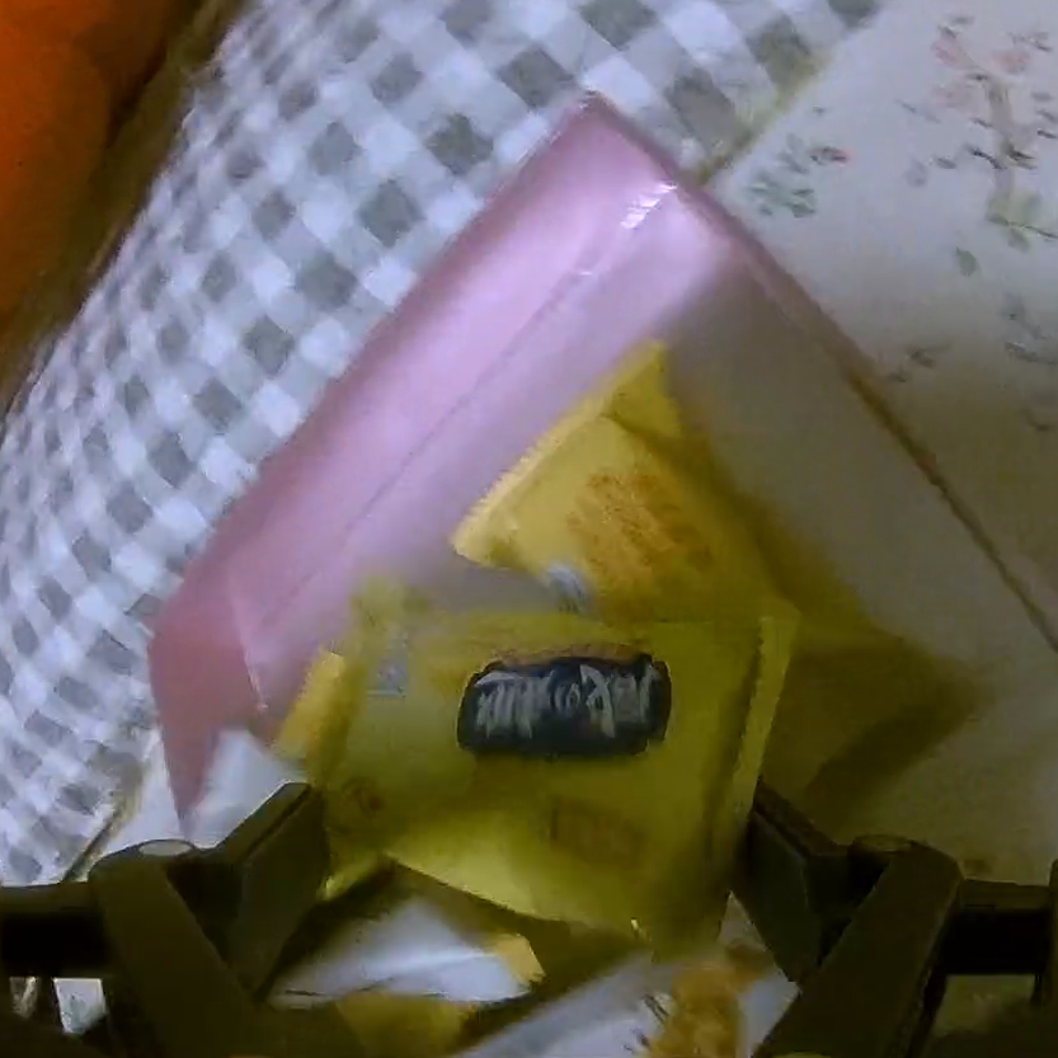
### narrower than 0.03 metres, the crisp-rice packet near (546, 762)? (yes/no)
No.

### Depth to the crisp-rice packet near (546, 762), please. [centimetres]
12.5 centimetres.

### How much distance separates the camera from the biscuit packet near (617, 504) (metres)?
0.200 metres.

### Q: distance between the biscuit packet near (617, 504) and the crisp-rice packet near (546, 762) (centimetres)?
8.7 centimetres.

